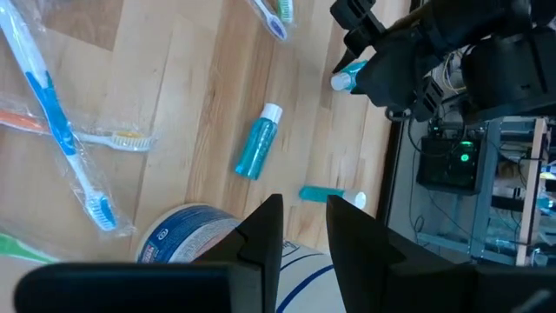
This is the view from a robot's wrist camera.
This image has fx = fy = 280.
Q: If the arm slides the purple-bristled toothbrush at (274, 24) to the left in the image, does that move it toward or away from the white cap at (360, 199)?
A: Away from.
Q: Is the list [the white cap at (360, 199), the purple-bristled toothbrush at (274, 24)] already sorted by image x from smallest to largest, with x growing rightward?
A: No.
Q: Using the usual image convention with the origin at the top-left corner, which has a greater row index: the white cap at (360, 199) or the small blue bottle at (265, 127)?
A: The white cap.
